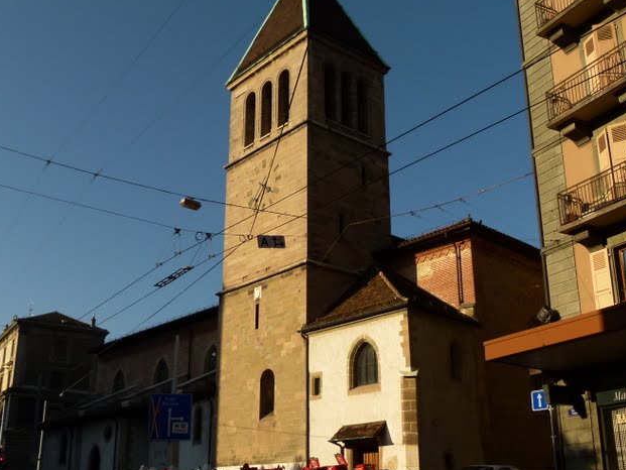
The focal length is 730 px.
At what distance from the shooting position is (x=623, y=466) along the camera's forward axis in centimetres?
1747

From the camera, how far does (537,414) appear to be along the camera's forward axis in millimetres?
29791

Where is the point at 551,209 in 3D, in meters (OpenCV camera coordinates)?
(6.58, -0.70, 20.32)

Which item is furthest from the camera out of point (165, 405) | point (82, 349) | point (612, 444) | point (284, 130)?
point (82, 349)

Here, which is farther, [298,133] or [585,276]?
[298,133]

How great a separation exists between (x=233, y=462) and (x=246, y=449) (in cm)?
102

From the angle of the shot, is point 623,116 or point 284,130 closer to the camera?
point 623,116

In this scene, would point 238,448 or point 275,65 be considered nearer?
point 238,448

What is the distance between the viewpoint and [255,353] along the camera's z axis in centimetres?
3220

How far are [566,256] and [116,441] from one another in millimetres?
30249

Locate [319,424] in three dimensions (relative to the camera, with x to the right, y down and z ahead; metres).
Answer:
(0.23, 7.31, 28.10)

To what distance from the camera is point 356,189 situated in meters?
34.9

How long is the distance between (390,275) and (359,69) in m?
12.4

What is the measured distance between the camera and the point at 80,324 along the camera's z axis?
71.5 m

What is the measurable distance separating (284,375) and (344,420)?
4063 mm

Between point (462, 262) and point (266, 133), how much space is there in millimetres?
12343

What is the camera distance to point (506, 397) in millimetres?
28944

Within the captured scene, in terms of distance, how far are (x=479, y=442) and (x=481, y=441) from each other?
0.12 metres

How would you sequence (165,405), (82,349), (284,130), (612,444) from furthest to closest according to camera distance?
(82,349) → (284,130) → (165,405) → (612,444)

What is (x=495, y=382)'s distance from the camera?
94.6 feet

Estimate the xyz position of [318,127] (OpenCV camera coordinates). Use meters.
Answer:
(0.22, -5.03, 34.44)

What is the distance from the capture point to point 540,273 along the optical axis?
111ft

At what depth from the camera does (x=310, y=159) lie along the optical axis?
3342 cm
